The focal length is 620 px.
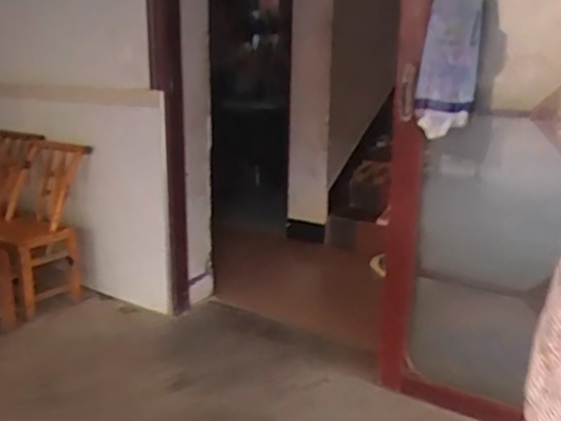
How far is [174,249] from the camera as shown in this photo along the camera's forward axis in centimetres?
252.6

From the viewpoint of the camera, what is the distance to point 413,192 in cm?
188.6

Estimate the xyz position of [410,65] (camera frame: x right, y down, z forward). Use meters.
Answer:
(0.365, -0.409, 1.804)

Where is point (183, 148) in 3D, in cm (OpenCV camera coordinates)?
(-38.6, -24.3, 243.6)

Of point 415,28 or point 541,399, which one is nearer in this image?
point 541,399

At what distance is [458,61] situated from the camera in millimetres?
1695

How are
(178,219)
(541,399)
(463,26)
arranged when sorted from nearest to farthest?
1. (541,399)
2. (463,26)
3. (178,219)

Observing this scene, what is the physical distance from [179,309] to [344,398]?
89.2 cm

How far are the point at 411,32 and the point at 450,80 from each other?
0.553 feet

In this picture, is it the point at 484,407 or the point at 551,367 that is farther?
the point at 484,407

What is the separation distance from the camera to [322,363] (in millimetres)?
2287

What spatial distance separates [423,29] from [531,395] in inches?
60.37

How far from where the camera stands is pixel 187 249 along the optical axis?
2656 mm

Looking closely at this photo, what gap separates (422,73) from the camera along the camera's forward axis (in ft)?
5.785

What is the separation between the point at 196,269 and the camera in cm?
278.7

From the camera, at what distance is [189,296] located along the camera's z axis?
104.24 inches

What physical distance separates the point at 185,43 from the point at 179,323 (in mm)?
1167

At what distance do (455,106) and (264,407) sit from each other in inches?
42.73

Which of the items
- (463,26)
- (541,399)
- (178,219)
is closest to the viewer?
(541,399)

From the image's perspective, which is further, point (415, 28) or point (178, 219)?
point (178, 219)

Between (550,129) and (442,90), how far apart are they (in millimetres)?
293

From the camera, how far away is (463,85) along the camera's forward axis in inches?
67.68

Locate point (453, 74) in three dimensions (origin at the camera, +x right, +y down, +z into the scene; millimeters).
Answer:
(457, -361, 1706)
